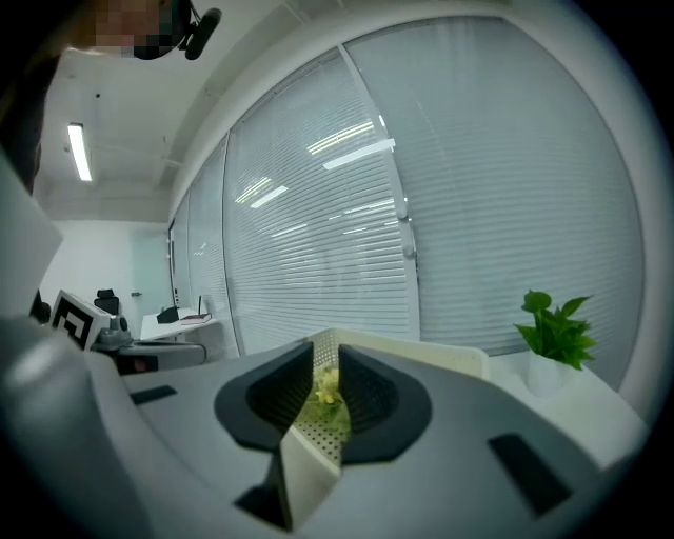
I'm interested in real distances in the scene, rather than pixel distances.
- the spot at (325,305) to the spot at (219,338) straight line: 1.17 meters.
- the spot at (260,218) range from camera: 0.78 meters.
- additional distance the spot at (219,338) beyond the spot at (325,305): 0.53 meters.
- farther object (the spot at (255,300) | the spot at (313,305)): The spot at (255,300).
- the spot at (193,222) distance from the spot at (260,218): 1.26 meters.
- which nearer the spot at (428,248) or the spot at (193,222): The spot at (428,248).
